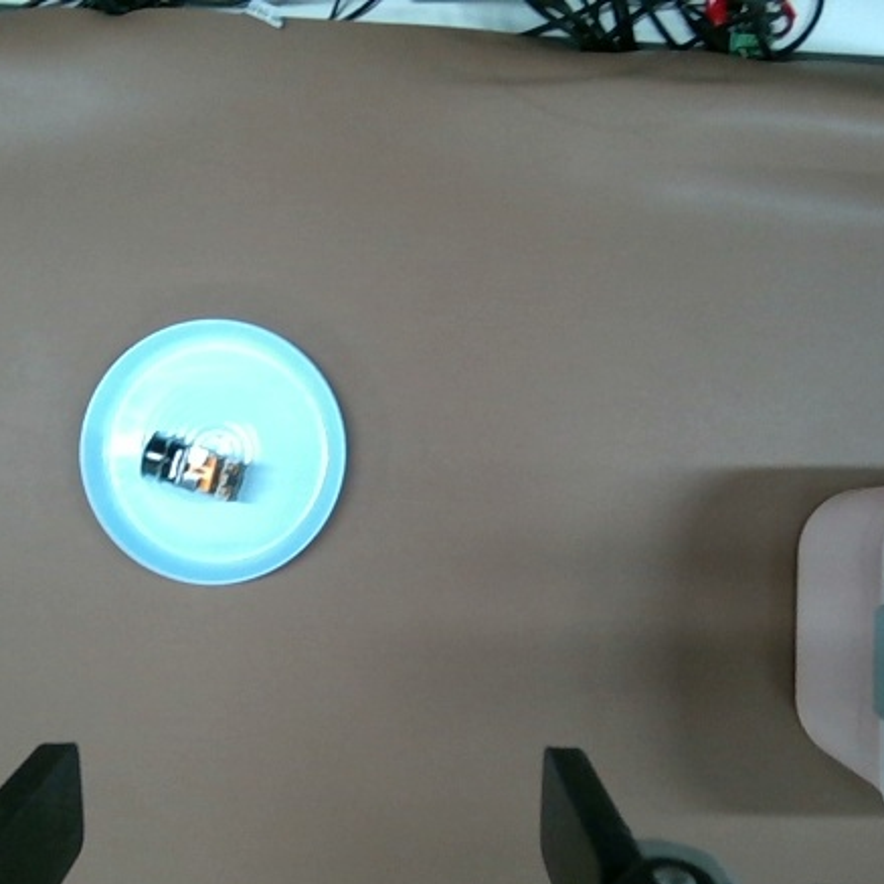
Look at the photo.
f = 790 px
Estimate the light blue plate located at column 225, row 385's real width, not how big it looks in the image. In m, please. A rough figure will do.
The light blue plate located at column 225, row 385: about 0.19 m.

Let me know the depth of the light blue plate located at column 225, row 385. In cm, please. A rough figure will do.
56 cm, roughly.

